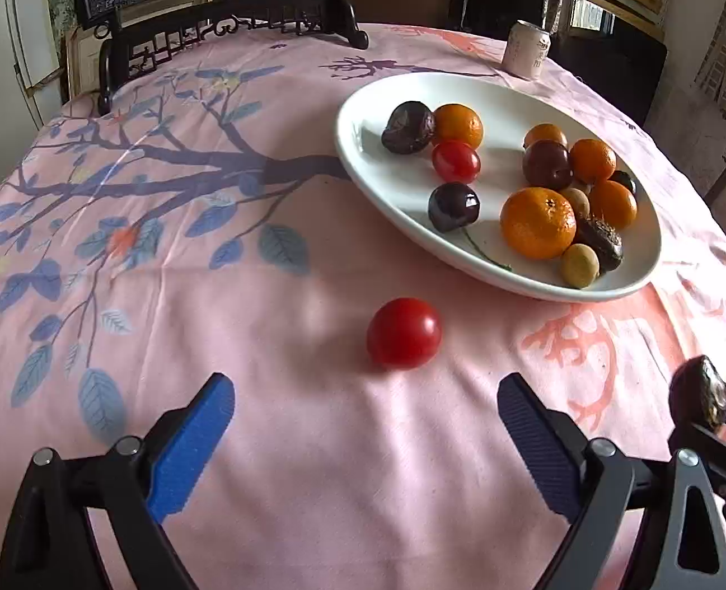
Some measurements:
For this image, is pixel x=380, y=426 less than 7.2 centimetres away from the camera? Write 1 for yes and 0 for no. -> 0
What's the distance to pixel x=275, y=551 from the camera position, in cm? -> Pixel x=275, y=551 lies at roughly 10.2 centimetres from the camera.
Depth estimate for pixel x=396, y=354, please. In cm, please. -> Pixel x=396, y=354 has a depth from the camera of 13.4 centimetres.
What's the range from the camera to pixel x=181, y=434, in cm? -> The camera is separated from pixel x=181, y=434 by 7.7 centimetres.
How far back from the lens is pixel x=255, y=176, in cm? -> The camera is separated from pixel x=255, y=176 by 21.6 centimetres.
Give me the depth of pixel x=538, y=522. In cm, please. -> Measured from the camera, pixel x=538, y=522 is 11.1 centimetres away.
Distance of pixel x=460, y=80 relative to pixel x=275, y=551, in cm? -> The estimated distance from pixel x=460, y=80 to pixel x=275, y=551 is 37.0 centimetres.
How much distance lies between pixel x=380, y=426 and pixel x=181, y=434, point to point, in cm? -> The segment joining pixel x=380, y=426 and pixel x=181, y=434 has a length of 8.3 centimetres.
